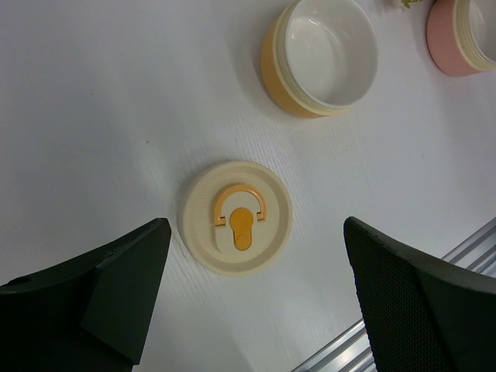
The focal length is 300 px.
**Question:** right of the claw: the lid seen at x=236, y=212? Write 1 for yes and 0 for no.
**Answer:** 0

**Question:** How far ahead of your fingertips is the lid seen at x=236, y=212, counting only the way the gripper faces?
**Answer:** Something like 0.089 meters.

